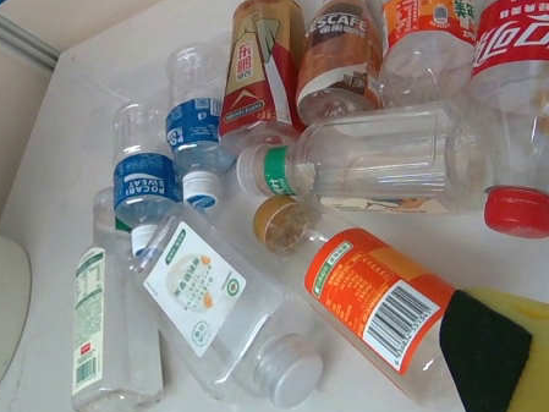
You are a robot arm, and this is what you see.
Which direction, right or left, do you sweep the orange-capped bottle at (427, 0) to get it closer to the gripper, as the camera sees it?
A) left
B) right
A)
Suppose a check flags an error unless the orange-capped bottle at (427, 0) sits left of the gripper from the camera's view. Would the check pass?
A) no
B) yes
A)
Going sideways from the right border of the picture to the gold-labelled bottle at (257, 62), would the path cross the red-labelled cola bottle at (537, 38)'s horizontal position?
A) no
B) yes
B)
Were the photo printed and hung upside down on a wall, which of the white-labelled bottle at (207, 291) or the gold-labelled bottle at (257, 62) would be seen nearer the ceiling?
A) the white-labelled bottle
B) the gold-labelled bottle
A)
From the camera's view, does the brown coffee bottle at (341, 55) add to the count of things on the gripper's left side?
A) no
B) yes
A)
If the camera swivels sideways, in which direction, left or right, does the orange-labelled bottle at (372, 296) get centred before it is lost?
A) left
B) right
B)
